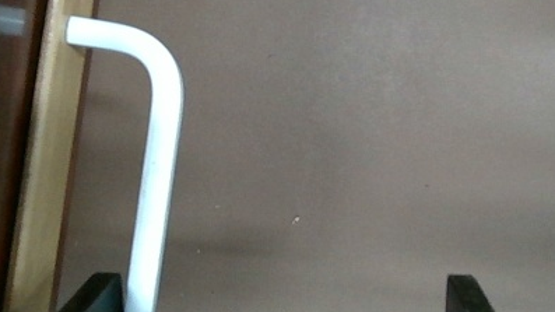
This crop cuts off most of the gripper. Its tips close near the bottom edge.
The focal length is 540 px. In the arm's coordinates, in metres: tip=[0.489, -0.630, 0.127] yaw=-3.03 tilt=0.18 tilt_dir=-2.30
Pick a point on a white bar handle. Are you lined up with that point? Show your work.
White bar handle: at (87, 32)
Spot straight below the gripper: (269, 219)
Gap right in the image: about -0.052 m
Gap up in the image: about 0.080 m
Image right, in the arm's axes = (cos(yaw), sin(yaw)) = (cos(-3.03), sin(-3.03)) = (-0.994, -0.111)
Image up, in the arm's axes = (-sin(yaw), cos(yaw)) = (0.111, -0.994)
Move = gap right * image right + gap up * image up = -0.052 * (-0.994, -0.111) + 0.080 * (0.111, -0.994) = (0.061, -0.074) m
Goal = tip + move = (0.489, -0.630) + (0.061, -0.074) = (0.550, -0.704) m
Length of the move = sqrt(0.061^2 + (-0.074)^2) = 0.096 m
Lined up (within 0.02 m)? 0.096 >= 0.02, so no
